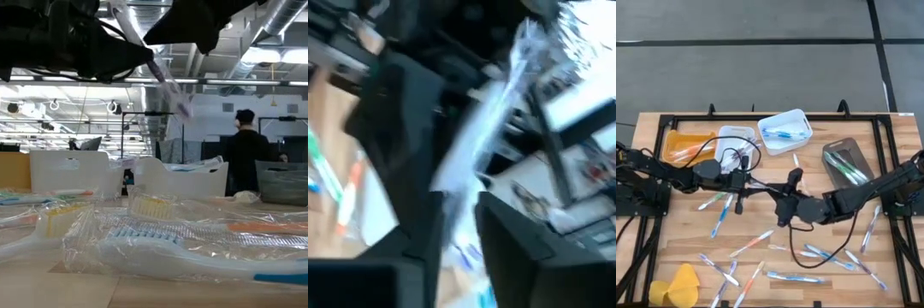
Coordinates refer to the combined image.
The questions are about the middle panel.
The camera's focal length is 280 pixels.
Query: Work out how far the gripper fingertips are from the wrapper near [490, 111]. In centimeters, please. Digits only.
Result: 3.9
